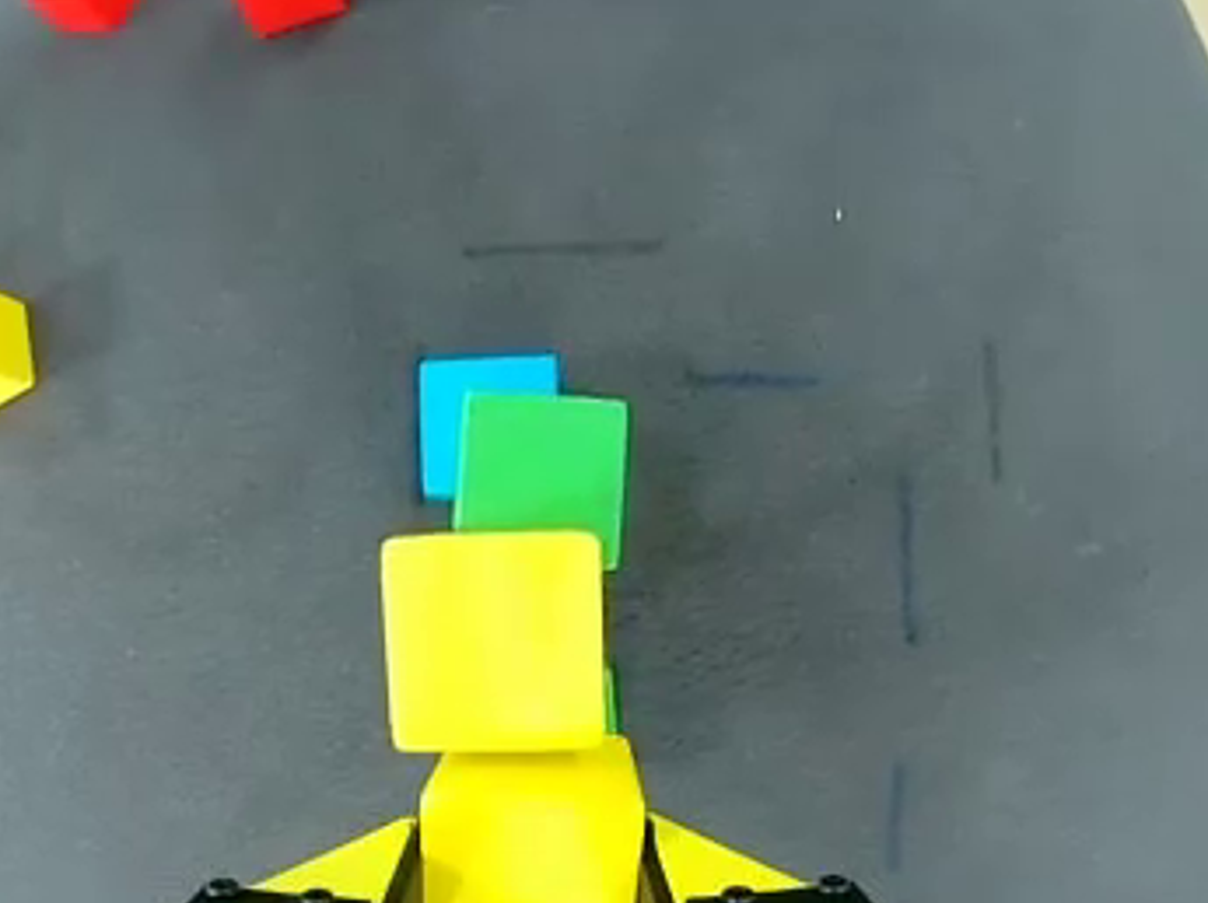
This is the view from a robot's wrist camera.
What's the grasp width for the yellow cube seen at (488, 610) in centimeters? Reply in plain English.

It's about 2.9 cm across.

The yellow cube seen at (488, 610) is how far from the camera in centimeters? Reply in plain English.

That's 9.8 cm.

